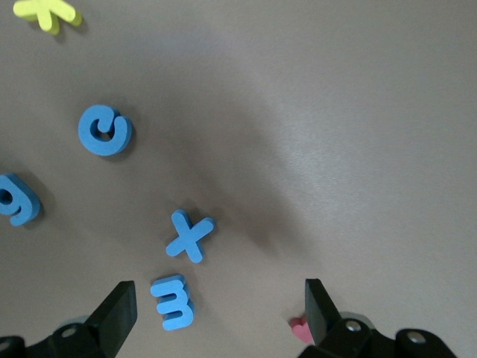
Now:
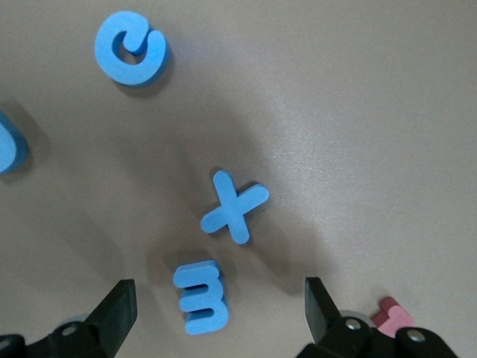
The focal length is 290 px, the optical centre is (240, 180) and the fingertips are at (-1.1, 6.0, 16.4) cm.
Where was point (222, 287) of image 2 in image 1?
[187, 294]
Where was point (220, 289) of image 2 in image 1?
[185, 296]
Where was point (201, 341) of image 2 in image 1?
[176, 335]
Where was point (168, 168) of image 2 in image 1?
[140, 211]
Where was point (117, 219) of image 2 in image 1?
[106, 250]
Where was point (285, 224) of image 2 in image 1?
[233, 243]
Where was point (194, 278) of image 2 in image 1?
[166, 289]
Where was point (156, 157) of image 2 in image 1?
[131, 204]
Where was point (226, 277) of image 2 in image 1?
[191, 286]
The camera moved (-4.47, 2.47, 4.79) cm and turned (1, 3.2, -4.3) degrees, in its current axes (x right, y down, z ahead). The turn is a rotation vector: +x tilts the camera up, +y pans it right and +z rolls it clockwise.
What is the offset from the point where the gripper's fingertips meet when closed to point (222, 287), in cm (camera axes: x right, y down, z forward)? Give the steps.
In image 1: (187, 294)
Lens distortion: small
With the camera's turn undone = (187, 294) rotated by (-1, -3.2, 4.3) degrees = (161, 296)
Disparity in x = 161 - 222 = -61 px
Pixels from centre = 161 - 240 = -79 px
Depth = (focal length * move right - pixels from centre * move ahead) / disparity = (290 * (-4.47) - (-79) * 4.79) / (-61) = (-1296.3 - (-378.41)) / (-61) = -917.89 / (-61) = 15.0 cm
Right of the camera = (x - centre x) * depth / focal length = (222 - 240) * 15.0 / 290 = -0.9 cm
Down from the camera = (y - centre y) * depth / focal length = (287 - 180) * 15.0 / 290 = 5.5 cm
From the fingertips = (right, down, depth) - fingertips = (-0.9, 5.5, 15.0) - (-1.1, 6.0, 16.4) = (0.2, -0.5, -1.4) cm
If I closed now, would that point be between the fingertips? yes
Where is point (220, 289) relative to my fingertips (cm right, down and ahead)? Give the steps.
In image 1: (185, 296)
Lens distortion: small
With the camera's turn undone = (185, 296) rotated by (-1, -3.2, 4.3) degrees = (159, 298)
Disparity in x = 159 - 220 = -61 px
Pixels from centre = 159 - 240 = -81 px
Depth = (focal length * move right - pixels from centre * move ahead) / disparity = (290 * (-4.47) - (-81) * 4.79) / (-61) = (-1296.3 - (-387.99)) / (-61) = -908.31 / (-61) = 14.9 cm
Right of the camera = (x - centre x) * depth / focal length = (220 - 240) * 14.9 / 290 = -1.0 cm
Down from the camera = (y - centre y) * depth / focal length = (289 - 180) * 14.9 / 290 = 5.6 cm
From the fingertips = (right, down, depth) - fingertips = (-1.0, 5.6, 14.9) - (-1.1, 6.0, 16.4) = (0.1, -0.4, -1.5) cm
If I closed now, would that point be between the fingertips? yes
